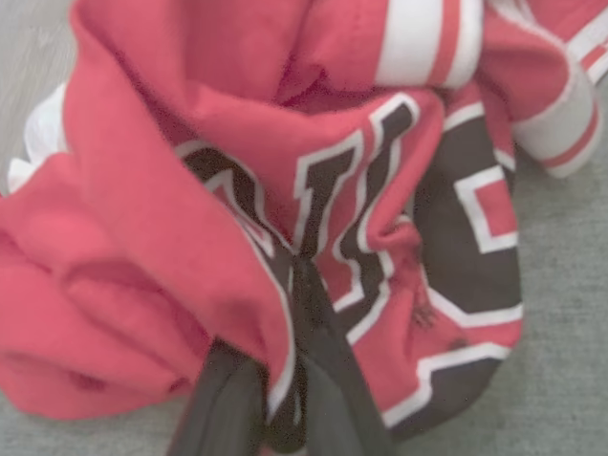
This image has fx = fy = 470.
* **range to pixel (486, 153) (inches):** 3.5
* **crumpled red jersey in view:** Yes
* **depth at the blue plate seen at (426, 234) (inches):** Can't see any blue plate
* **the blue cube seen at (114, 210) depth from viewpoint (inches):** Can't see any blue cube
